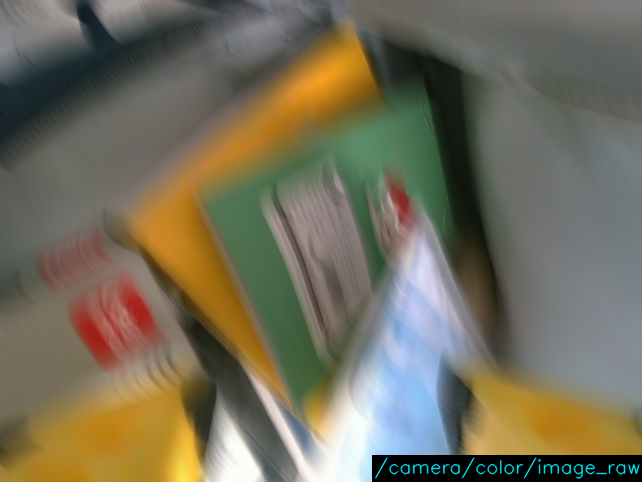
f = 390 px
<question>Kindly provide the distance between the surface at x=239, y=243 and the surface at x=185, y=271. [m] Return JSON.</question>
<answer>{"result_m": 0.019}</answer>
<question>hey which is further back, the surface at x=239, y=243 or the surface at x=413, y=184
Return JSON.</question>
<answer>{"result": "surface at x=413, y=184"}</answer>
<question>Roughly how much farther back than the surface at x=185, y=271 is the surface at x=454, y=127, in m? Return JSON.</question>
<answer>{"result_m": 0.097}</answer>
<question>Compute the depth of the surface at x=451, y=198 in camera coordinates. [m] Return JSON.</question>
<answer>{"result_m": 0.232}</answer>
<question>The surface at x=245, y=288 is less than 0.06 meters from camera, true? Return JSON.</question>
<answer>{"result": false}</answer>
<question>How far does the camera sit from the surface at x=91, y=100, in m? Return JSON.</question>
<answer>{"result_m": 0.122}</answer>
